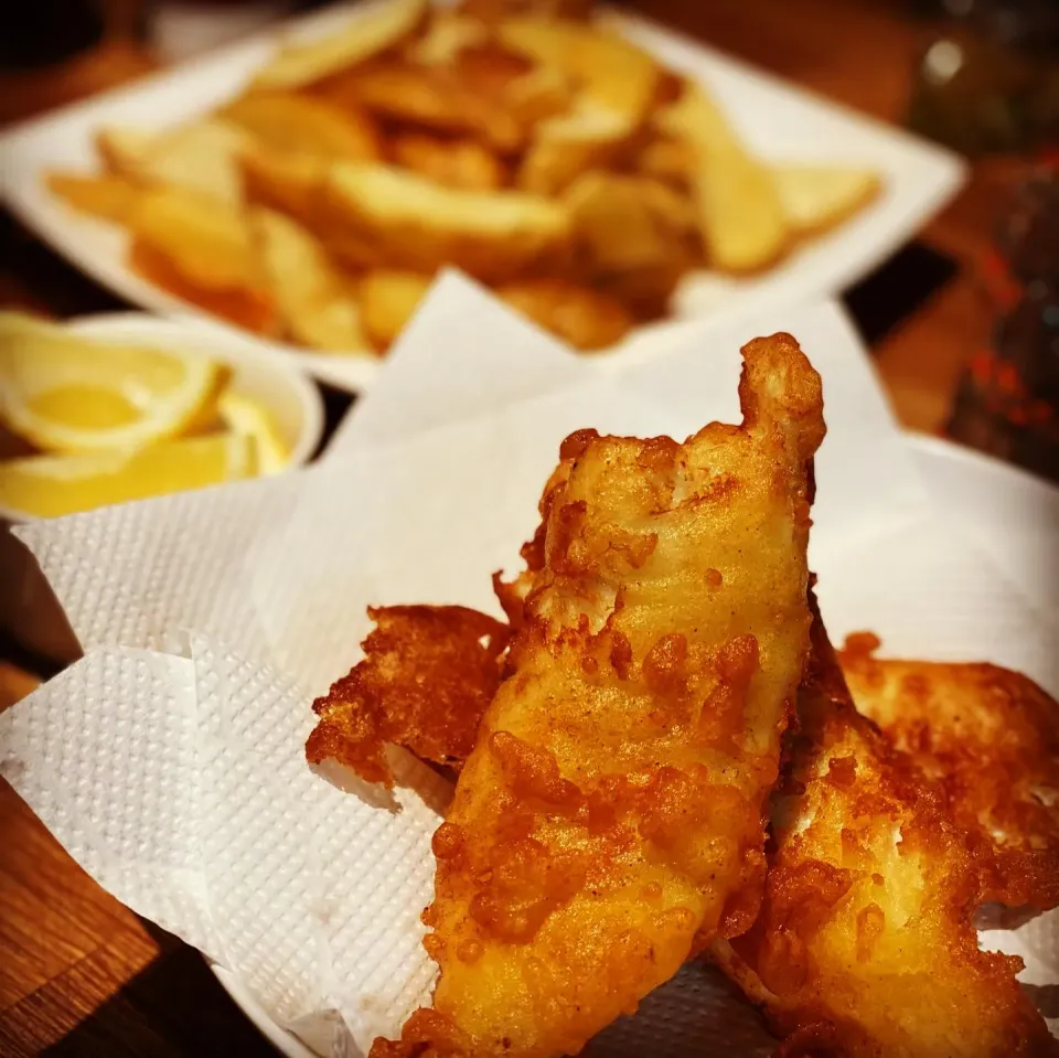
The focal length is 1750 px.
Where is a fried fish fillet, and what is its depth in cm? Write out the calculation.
Location: (412, 690)
Endpoints: (310, 762), (498, 621)
Apparent size = √((498 − 310)² + (762 − 621)²) = 235 px
Actual size ≈ 4.7 cm
Depth = focal length × actual size ÷ apparent size = 1750 × 4.7 ÷ 235 = 35.0 cm
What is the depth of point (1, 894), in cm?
38.0
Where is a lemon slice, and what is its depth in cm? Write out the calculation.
Location: (255, 429)
Endpoints: (224, 392), (285, 467)
Apparent size = √((285 − 224)² + (467 − 392)²) = 97 px
Actual size ≈ 2.5 cm
Depth = focal length × actual size ÷ apparent size = 1750 × 2.5 ÷ 97 = 45.1 cm
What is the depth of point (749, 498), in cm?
32.3
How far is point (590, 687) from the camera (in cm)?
32.3
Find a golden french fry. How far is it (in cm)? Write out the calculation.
Location: (442, 222)
Endpoints: (321, 200), (568, 246)
Apparent size = √((568 − 321)² + (246 − 200)²) = 251 px
Actual size ≈ 7.5 cm
Depth = focal length × actual size ÷ apparent size = 1750 × 7.5 ÷ 251 = 52.3 cm
